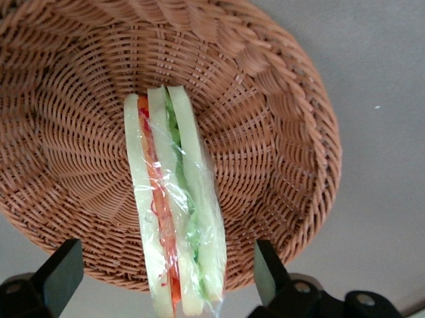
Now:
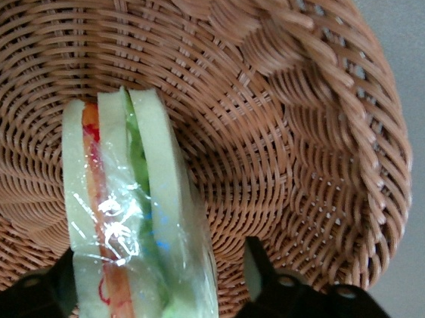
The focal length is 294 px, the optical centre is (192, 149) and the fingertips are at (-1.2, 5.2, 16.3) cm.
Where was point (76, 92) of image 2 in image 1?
[129, 90]
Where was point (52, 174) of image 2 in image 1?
[106, 150]
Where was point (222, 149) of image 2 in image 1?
[226, 126]
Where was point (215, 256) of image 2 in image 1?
[223, 212]
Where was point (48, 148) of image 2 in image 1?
[106, 130]
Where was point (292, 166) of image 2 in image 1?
[274, 139]
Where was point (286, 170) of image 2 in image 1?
[270, 142]
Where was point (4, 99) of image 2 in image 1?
[79, 96]
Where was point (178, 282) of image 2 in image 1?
[199, 199]
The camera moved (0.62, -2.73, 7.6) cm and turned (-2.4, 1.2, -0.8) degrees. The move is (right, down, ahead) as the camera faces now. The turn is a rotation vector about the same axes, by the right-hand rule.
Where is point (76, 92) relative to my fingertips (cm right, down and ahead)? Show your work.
Match in image 1: (129, 90)
Lens distortion: small
With the camera's turn undone = (129, 90) rotated by (2.4, -1.2, 0.8) degrees = (123, 76)
Parallax in x = 123 - 76 = 47 px
Pixels from centre = 123 - 192 = -69 px
Depth = (focal length · move right - pixels from centre · move ahead) / parallax = (294 · 0.62 - (-69) · 7.6) / 47 = (182.28 - (-524.4)) / 47 = 706.68 / 47 = 15.0 cm
Right of the camera = (x - centre x) · depth / focal length = (76 - 192) · 15.0 / 294 = -5.9 cm
Down from the camera = (y - centre y) · depth / focal length = (92 - 149) · 15.0 / 294 = -2.9 cm
From the fingertips = (right, down, depth) - fingertips = (-5.9, -2.9, 15.0) - (-1.2, 5.2, 16.3) = (-4.7, -8.1, -1.3) cm
Between the fingers? no
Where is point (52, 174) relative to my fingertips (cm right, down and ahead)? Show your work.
Match in image 1: (106, 150)
Lens distortion: small
With the camera's turn undone = (106, 150) rotated by (2.4, -1.2, 0.8) degrees = (99, 136)
Parallax in x = 99 - 52 = 47 px
Pixels from centre = 99 - 192 = -93 px
Depth = (focal length · move right - pixels from centre · move ahead) / parallax = (294 · 0.62 - (-93) · 7.6) / 47 = (182.28 - (-706.8)) / 47 = 889.08 / 47 = 18.9 cm
Right of the camera = (x - centre x) · depth / focal length = (52 - 192) · 18.9 / 294 = -9.0 cm
Down from the camera = (y - centre y) · depth / focal length = (174 - 149) · 18.9 / 294 = 1.6 cm
From the fingertips = (right, down, depth) - fingertips = (-9.0, 1.6, 18.9) - (-1.2, 5.2, 16.3) = (-7.8, -3.6, 2.6) cm
Between the fingers? no
